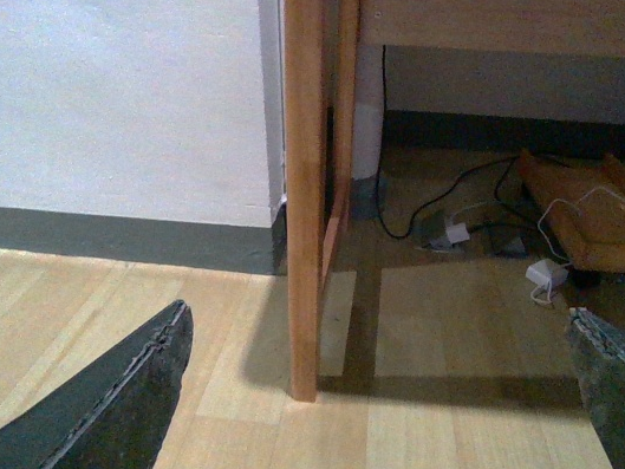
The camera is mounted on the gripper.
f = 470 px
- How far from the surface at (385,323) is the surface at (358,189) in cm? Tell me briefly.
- I get 34.2 centimeters.
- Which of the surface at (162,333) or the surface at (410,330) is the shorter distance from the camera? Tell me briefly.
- The surface at (162,333) is in front.
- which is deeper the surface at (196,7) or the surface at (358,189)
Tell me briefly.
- My answer is the surface at (358,189).
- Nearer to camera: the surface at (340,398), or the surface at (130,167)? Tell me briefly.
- Looks like the surface at (340,398).
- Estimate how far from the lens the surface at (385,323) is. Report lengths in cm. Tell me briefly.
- 81.2 centimeters from the camera.
